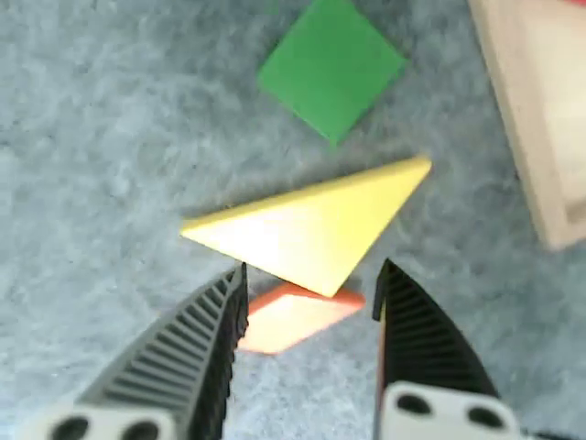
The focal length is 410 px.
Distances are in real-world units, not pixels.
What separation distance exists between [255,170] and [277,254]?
0.033m

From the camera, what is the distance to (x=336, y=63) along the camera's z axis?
0.130 metres

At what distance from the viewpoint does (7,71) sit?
0.130m

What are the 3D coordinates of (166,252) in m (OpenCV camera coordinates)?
(-0.051, 0.012, 0.166)

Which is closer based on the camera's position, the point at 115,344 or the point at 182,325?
the point at 182,325

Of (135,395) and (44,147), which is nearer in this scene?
(135,395)

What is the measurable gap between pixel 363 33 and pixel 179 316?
0.097 meters

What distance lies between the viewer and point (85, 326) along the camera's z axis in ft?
0.590

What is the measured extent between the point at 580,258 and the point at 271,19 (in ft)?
0.543

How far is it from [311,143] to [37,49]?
0.092 metres

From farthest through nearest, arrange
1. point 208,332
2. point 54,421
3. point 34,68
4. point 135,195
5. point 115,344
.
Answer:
point 115,344 → point 135,195 → point 34,68 → point 208,332 → point 54,421

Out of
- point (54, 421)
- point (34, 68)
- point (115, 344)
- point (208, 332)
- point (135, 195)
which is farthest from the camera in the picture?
point (115, 344)

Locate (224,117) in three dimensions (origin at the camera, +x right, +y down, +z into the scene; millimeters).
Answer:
(-23, -36, 142)

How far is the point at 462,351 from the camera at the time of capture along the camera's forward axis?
0.296 feet

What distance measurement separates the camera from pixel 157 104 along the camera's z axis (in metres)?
0.139

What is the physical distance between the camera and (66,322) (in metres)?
0.178

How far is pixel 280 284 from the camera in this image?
0.177m

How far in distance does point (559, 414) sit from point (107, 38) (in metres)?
0.291

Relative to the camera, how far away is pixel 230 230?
15.1 cm

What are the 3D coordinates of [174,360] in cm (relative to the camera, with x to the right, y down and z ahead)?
(-2.5, 3.0, 8.8)

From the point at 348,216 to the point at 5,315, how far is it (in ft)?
0.488

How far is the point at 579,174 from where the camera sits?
0.161m

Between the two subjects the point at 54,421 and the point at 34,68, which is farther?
the point at 34,68
